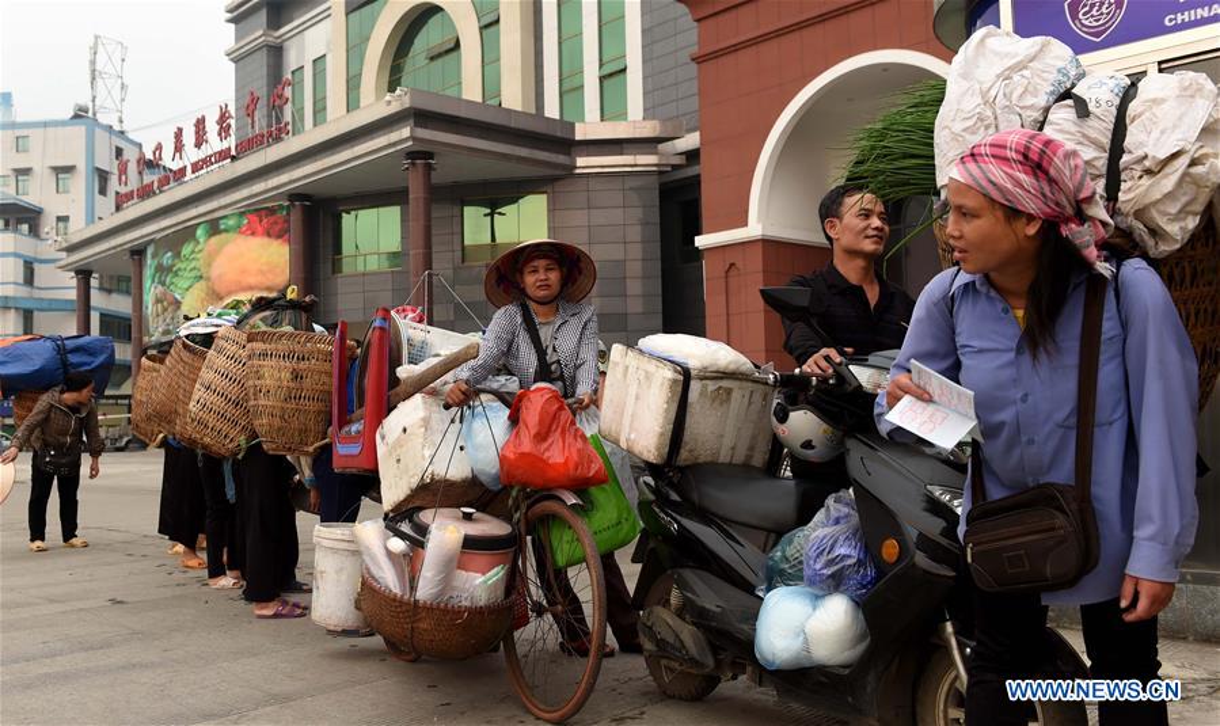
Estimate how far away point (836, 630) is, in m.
2.83
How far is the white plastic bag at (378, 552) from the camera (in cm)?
382.4
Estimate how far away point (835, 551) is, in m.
2.94
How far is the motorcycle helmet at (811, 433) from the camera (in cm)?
326.2
